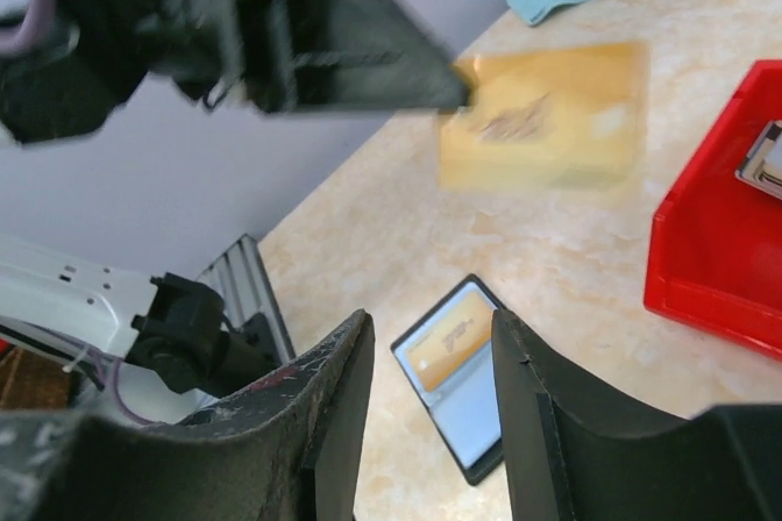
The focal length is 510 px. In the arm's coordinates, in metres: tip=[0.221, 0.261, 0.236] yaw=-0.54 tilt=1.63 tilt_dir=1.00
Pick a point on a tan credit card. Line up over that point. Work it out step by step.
Tan credit card: at (456, 335)
Where the gripper would land: (633, 518)
Error right in the picture ≈ -0.110 m
Error up in the picture ≈ 0.158 m
Picture right, in the arm's axes = (cos(yaw), sin(yaw)) = (cos(-0.54), sin(-0.54)) = (0.858, -0.514)
Picture up, in the arm's axes = (-sin(yaw), cos(yaw)) = (0.514, 0.858)
Move = error right × picture right + error up × picture up = -0.110 × (0.858, -0.514) + 0.158 × (0.514, 0.858) = (-0.013, 0.192) m
Target = tip + move = (0.221, 0.261) + (-0.013, 0.192) = (0.208, 0.453) m
Length of the move = √((-0.013)² + 0.192²) = 0.192 m
Lined up already (within 0.02 m)? 0.192 ≥ 0.02, so no
